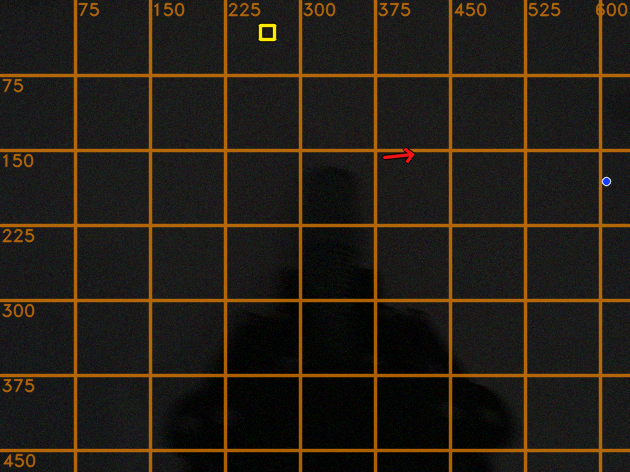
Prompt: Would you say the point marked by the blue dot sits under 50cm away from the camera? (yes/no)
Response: yes

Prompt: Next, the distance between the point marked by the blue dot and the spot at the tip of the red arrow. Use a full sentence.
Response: A string stretched from the point marked by the blue dot to the spot at the tip of the red arrow would measure 10.1cm.

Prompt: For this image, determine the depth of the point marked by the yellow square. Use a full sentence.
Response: Along the camera's viewing axis, the point marked by the yellow square is 20.8cm out.

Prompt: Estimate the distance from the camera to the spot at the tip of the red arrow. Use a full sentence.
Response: Measured from the camera, the spot at the tip of the red arrow is 18.3cm away.

